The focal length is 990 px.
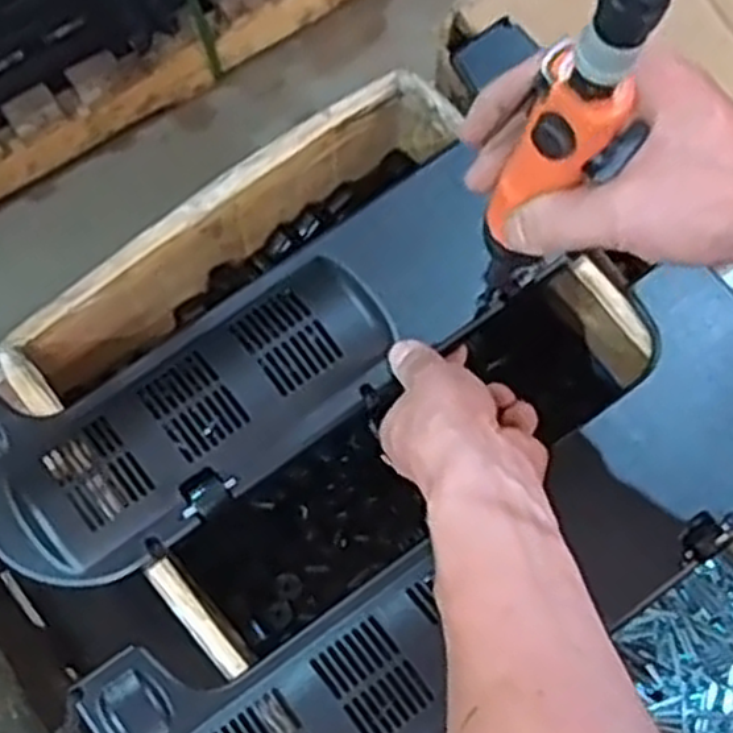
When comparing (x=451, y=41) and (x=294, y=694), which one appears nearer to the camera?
(x=294, y=694)

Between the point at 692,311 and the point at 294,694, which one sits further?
the point at 692,311

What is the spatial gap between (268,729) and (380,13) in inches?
56.36

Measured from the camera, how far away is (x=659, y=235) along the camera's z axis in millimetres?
454

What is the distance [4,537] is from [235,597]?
0.593 ft

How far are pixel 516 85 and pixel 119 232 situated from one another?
1.35 metres

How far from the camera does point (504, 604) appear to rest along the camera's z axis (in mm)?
423

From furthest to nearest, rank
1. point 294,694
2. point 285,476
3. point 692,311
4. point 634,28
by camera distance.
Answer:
point 285,476 > point 692,311 > point 294,694 > point 634,28

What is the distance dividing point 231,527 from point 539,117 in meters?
0.38

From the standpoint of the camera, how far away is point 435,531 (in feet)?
1.57

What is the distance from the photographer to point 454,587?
0.45 m

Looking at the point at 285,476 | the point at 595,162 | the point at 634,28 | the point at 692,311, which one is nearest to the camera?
the point at 634,28

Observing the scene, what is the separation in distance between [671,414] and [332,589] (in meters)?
0.28

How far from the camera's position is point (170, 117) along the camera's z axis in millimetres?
1714

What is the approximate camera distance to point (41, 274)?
1693 millimetres

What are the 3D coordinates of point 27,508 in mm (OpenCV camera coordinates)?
(-204, 87, 588)

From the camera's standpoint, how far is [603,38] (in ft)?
1.30

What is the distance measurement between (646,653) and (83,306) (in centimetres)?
45.7

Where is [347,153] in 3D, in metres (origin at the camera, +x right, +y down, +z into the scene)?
(-0.014, -0.148, 0.752)

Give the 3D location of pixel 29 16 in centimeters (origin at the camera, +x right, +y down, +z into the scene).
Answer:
(-52.7, -53.2, 166.3)

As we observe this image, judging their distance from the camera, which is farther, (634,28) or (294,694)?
(294,694)

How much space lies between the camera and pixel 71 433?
2.006ft

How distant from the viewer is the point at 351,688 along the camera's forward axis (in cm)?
54.7
